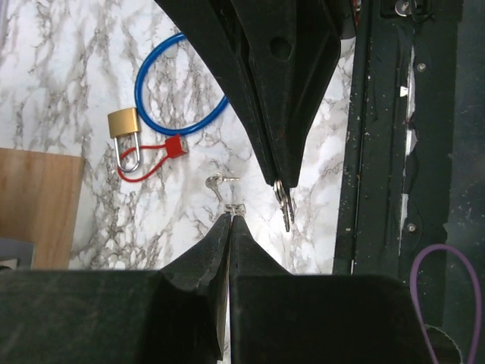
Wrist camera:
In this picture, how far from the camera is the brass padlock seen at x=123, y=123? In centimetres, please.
52.5 centimetres

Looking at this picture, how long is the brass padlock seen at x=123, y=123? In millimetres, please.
110 millimetres

